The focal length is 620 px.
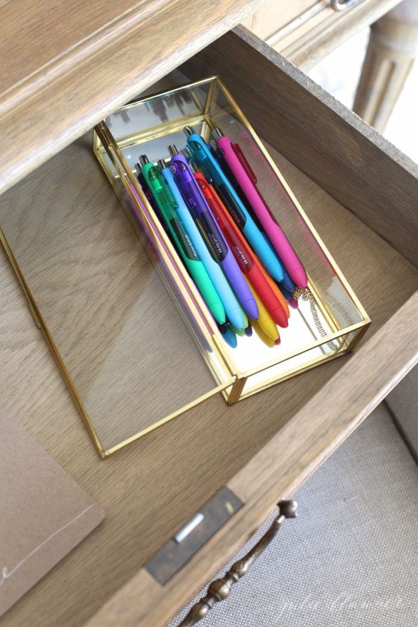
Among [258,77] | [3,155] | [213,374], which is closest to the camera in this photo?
[3,155]

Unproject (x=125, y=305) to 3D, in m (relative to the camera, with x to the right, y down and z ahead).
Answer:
(-0.07, -0.01, 0.49)

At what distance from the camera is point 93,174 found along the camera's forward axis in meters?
0.55

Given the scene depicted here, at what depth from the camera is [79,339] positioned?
0.47 meters

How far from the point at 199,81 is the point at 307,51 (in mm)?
295

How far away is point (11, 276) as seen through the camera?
19.6 inches

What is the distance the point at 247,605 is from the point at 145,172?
497mm

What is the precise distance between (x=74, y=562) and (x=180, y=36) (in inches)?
13.4

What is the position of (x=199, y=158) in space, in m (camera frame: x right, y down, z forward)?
(-0.01, -0.14, 0.54)

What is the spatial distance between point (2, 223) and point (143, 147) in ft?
0.46

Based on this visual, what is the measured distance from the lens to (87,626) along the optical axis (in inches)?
12.0

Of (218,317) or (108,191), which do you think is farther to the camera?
(108,191)

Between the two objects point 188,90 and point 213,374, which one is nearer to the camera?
point 213,374

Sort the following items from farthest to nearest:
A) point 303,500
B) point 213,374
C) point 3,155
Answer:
point 303,500 → point 213,374 → point 3,155

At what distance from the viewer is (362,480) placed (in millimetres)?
773

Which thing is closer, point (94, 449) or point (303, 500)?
point (94, 449)

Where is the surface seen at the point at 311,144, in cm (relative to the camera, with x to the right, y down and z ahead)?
(9, -15, 54)

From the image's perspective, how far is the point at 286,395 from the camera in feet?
1.56

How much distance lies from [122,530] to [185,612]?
338mm

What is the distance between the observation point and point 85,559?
41 cm

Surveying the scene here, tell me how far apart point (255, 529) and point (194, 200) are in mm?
270

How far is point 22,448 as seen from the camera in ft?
1.44

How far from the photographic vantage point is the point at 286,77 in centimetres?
51
